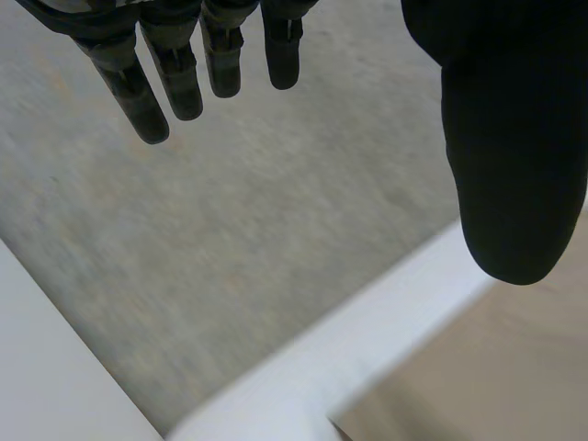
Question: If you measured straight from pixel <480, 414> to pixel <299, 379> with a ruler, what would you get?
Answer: 0.262 m

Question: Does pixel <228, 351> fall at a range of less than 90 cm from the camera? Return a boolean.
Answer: True

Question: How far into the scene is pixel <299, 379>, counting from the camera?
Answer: 0.532 m

